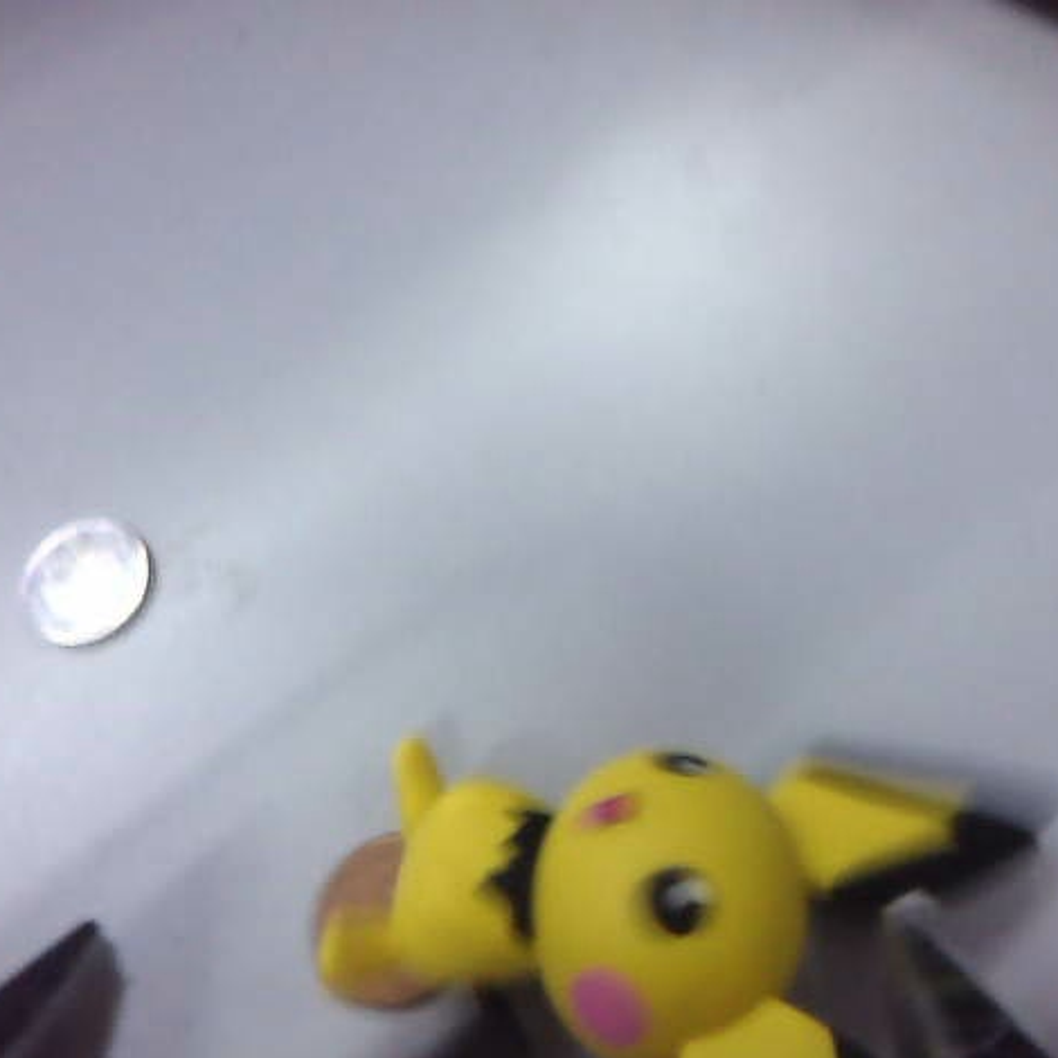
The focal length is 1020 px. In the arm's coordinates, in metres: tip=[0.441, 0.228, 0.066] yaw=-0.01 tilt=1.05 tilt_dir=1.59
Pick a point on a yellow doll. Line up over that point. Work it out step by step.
Yellow doll: pixel (638, 903)
Spot straight below the gripper: (511, 950)
Error right in the image: about 0.013 m
Error up in the image: about 0.003 m
Image right, in the arm's axes = (cos(yaw), sin(yaw)) = (cos(-0.01), sin(-0.01)) = (1.000, -0.010)
Image up, in the arm's axes = (-sin(yaw), cos(yaw)) = (0.010, 1.000)
Move = error right * image right + error up * image up = 0.013 * (1.000, -0.010) + 0.003 * (0.010, 1.000) = (0.013, 0.003) m
New position = tip + move = (0.441, 0.228) + (0.013, 0.003) = (0.454, 0.231) m
Distance to move = sqrt(0.013^2 + 0.003^2) = 0.013 m
Lined up before moving (within 0.02 m)? 0.013 < 0.02, so yes
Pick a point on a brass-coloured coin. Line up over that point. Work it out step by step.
Brass-coloured coin: pixel (363, 879)
Spot straight below the gripper: (511, 950)
Error right in the image: about -0.021 m
Error up in the image: about 0.010 m
Image right, in the arm's axes = (cos(yaw), sin(yaw)) = (cos(-0.01), sin(-0.01)) = (1.000, -0.010)
Image up, in the arm's axes = (-sin(yaw), cos(yaw)) = (0.010, 1.000)
Move = error right * image right + error up * image up = -0.021 * (1.000, -0.010) + 0.010 * (0.010, 1.000) = (-0.021, 0.010) m
New position = tip + move = (0.441, 0.228) + (-0.021, 0.010) = (0.420, 0.238) m
Distance to move = sqrt((-0.021)^2 + 0.010^2) = 0.023 m
Lined up before moving (within 0.02 m)? 0.023 >= 0.02, so no
